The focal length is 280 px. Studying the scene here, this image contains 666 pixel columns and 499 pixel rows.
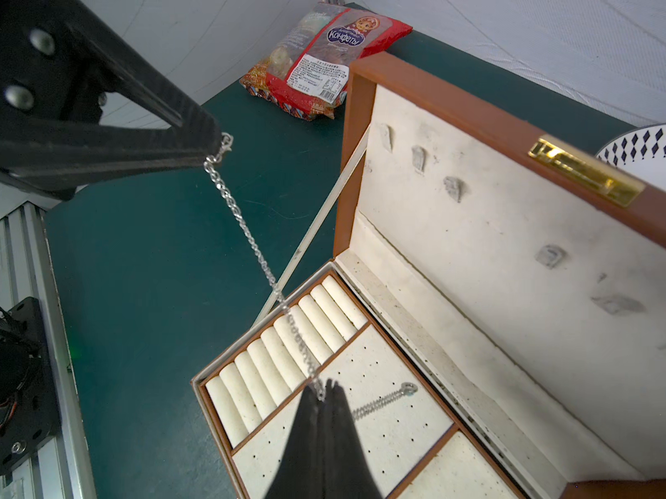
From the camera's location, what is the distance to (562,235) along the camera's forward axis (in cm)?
13.3

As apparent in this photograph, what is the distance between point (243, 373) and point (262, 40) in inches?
24.16

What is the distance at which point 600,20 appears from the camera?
35.5 cm

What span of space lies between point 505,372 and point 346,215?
16.2 centimetres

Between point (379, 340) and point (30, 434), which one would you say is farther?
point (30, 434)

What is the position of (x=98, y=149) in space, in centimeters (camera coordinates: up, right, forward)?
(3.2, -8.2, 9.2)

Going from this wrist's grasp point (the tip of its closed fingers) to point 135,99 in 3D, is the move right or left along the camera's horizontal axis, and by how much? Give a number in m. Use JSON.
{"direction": "left", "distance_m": 0.070}

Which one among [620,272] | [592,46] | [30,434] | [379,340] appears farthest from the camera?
[592,46]

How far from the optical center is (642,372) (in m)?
0.141

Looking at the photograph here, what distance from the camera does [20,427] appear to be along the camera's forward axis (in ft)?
0.980

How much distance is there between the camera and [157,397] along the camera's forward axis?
311mm

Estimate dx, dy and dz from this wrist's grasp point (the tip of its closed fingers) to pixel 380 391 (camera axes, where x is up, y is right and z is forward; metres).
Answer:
(-0.059, 0.042, 0.136)

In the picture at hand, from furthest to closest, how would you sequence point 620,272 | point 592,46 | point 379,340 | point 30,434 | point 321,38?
point 321,38, point 592,46, point 30,434, point 379,340, point 620,272

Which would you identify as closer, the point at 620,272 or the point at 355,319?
the point at 620,272

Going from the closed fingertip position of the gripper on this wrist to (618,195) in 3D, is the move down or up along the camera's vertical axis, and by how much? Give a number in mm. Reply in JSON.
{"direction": "up", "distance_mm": 65}

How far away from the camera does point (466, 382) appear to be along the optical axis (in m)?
0.230

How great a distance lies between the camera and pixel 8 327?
346 millimetres

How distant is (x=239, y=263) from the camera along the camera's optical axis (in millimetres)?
374

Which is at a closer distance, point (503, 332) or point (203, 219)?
point (503, 332)

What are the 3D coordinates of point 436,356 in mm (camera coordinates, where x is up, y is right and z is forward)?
(-82, 85, 240)

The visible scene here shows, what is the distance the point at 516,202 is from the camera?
141 millimetres

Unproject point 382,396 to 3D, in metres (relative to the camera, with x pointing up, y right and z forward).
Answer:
(-0.110, 0.039, 0.230)

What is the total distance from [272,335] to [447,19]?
56.9 centimetres

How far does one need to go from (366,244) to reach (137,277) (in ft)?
1.108

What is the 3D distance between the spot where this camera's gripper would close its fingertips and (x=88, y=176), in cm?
11.6

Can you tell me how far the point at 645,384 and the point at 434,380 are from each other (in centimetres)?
12.0

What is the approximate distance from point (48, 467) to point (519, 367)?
465 millimetres
